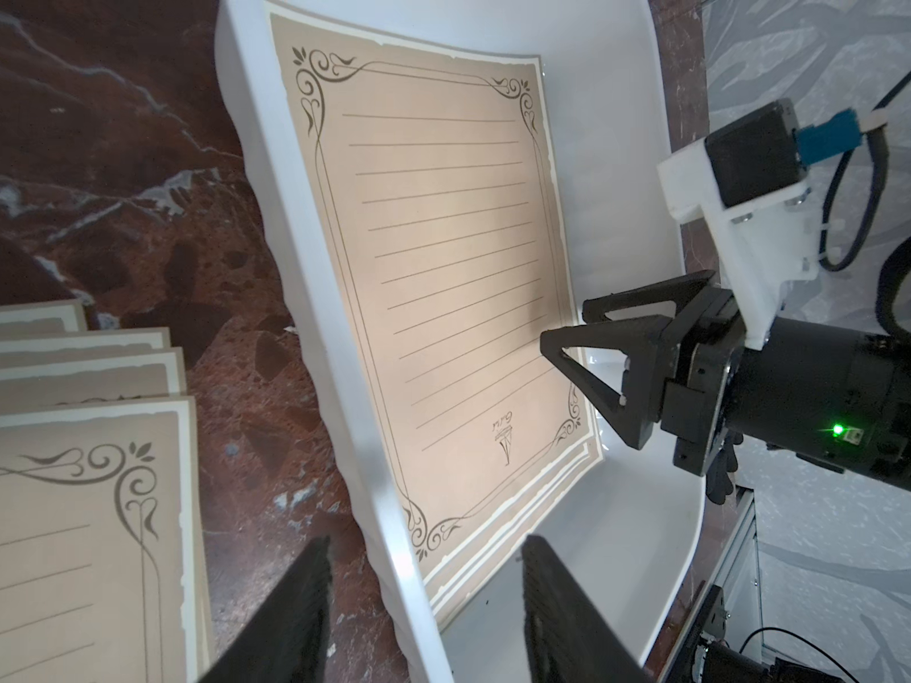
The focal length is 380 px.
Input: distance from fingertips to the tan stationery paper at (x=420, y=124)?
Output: Estimated at 187 millimeters.
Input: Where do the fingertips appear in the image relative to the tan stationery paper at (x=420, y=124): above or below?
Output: In the image, the fingertips are below the tan stationery paper at (x=420, y=124).
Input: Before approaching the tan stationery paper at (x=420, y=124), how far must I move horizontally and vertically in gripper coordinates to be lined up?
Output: The gripper should go 4 millimeters to the left and 92 millimeters up.
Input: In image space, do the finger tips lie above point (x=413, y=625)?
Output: Yes.
